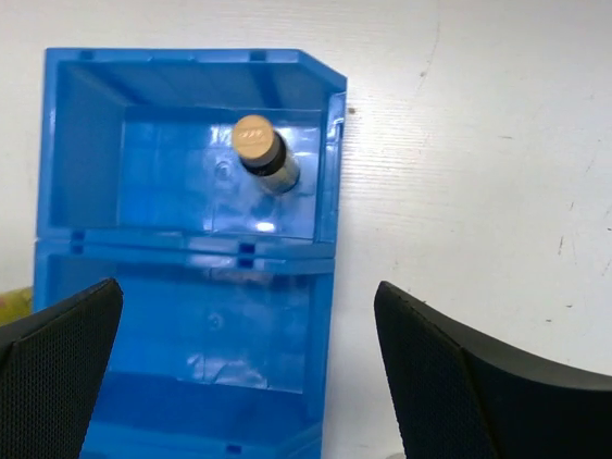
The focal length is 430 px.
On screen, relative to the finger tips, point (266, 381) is lower.
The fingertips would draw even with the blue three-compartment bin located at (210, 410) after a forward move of 38mm.
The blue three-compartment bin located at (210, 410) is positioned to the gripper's left.
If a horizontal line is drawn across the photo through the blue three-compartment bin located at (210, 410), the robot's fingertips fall above it.
